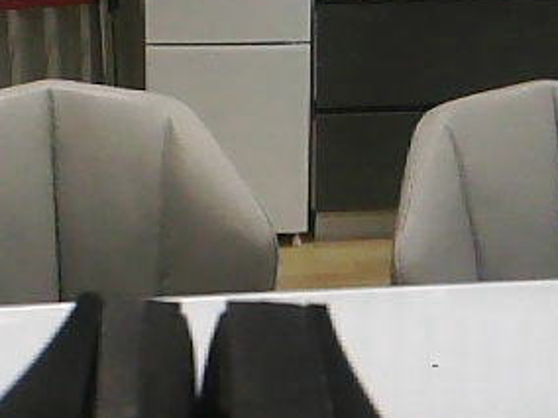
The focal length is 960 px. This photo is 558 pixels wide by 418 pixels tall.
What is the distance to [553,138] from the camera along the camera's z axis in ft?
4.00

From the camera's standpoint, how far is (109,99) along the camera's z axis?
4.014ft

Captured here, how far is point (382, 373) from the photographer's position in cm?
79.0

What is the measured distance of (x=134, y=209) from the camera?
1203mm

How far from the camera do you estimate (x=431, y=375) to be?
0.79 m

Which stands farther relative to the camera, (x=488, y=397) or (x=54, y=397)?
(x=488, y=397)

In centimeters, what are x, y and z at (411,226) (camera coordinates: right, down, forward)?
(14.9, 1.9, 110.4)

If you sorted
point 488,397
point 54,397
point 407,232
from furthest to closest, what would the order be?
1. point 407,232
2. point 488,397
3. point 54,397

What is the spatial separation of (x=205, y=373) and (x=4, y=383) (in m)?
0.69

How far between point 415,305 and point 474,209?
0.27m

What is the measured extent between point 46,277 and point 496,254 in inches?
21.62

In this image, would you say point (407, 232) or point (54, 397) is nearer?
point (54, 397)

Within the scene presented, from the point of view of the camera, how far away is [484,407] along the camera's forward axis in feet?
2.42

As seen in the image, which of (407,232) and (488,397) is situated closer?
(488,397)

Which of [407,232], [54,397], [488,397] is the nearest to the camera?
[54,397]

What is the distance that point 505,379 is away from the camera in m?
0.78

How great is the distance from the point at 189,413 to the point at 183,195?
3.596 ft

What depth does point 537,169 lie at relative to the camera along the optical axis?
1205mm

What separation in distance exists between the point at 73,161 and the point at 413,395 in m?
0.62

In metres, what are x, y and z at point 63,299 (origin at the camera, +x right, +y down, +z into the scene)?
(-0.273, 0.115, 1.215)

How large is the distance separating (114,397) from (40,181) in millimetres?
1143

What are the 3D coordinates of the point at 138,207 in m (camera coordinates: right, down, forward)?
(-0.177, -0.002, 1.203)

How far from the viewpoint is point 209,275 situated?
3.840ft
